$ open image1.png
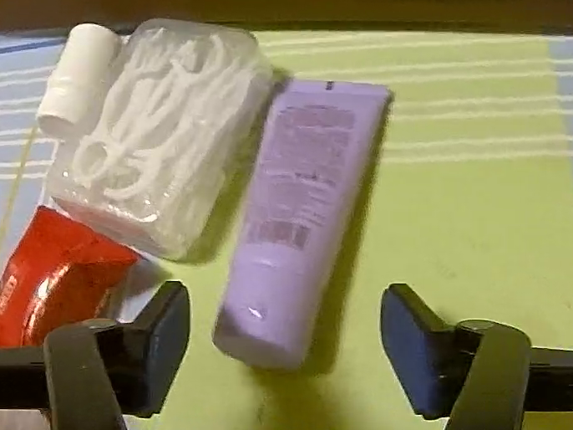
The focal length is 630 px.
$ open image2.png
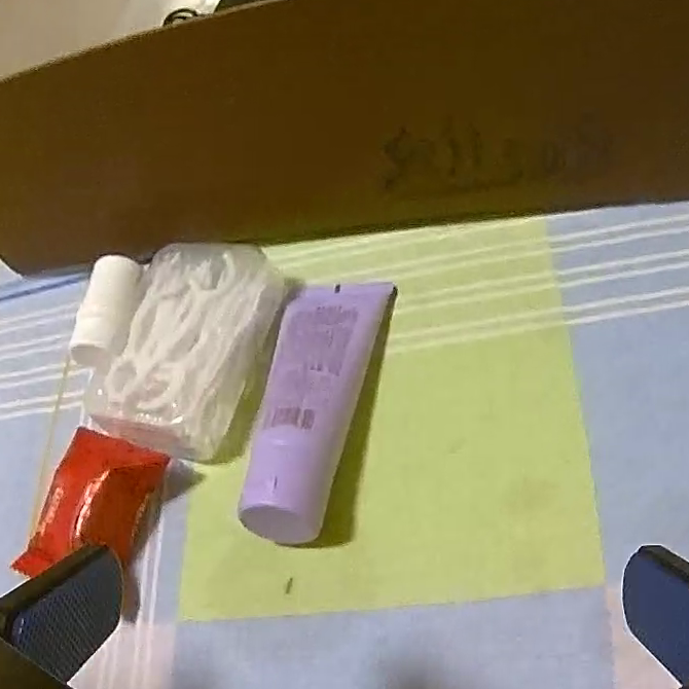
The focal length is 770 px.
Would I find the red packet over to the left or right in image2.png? left
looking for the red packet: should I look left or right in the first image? left
